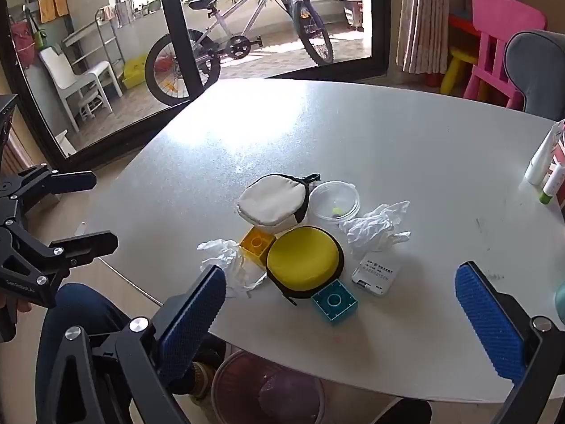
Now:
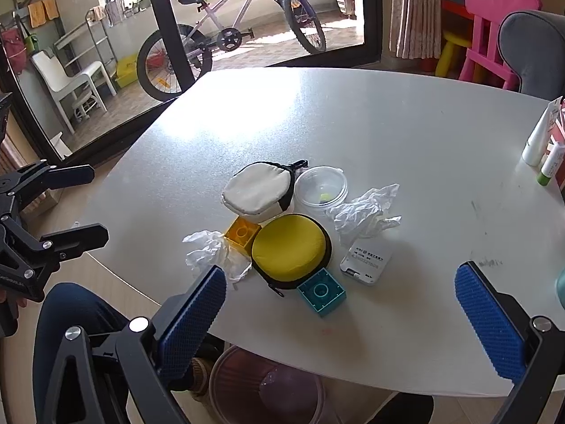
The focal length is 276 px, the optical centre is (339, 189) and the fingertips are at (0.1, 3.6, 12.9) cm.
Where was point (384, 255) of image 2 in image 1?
[393, 268]
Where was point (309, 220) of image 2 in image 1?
[322, 233]
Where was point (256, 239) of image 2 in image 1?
[271, 250]
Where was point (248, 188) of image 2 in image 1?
[263, 199]
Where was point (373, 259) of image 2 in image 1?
[383, 271]
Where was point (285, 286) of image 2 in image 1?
[299, 295]
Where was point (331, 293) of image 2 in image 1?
[343, 303]
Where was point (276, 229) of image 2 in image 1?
[290, 241]
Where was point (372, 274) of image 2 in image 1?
[382, 286]
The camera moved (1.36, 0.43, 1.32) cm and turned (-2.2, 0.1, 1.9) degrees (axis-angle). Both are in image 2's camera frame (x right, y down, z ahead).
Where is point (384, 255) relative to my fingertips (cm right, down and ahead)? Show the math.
Match in image 1: (393, 268)
Lens distortion: too large to triangulate
Depth ≈ 26.1 cm
Right of the camera ≈ 4.4 cm
Down from the camera ≈ 6.4 cm
From the fingertips = (right, down, depth) - fingertips = (4.4, 6.4, 26.1) - (0.1, 3.6, 12.9) = (4.3, 2.8, 13.2) cm
Between the fingers? no
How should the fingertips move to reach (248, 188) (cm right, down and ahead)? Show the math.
Match in image 1: (263, 199)
Lens distortion: too large to triangulate
Depth ≈ 29.3 cm
Right of the camera ≈ -10.1 cm
Down from the camera ≈ -0.2 cm
From the fingertips = (right, down, depth) - fingertips = (-10.1, -0.2, 29.3) - (0.1, 3.6, 12.9) = (-10.2, -3.8, 16.4) cm
Between the fingers? no
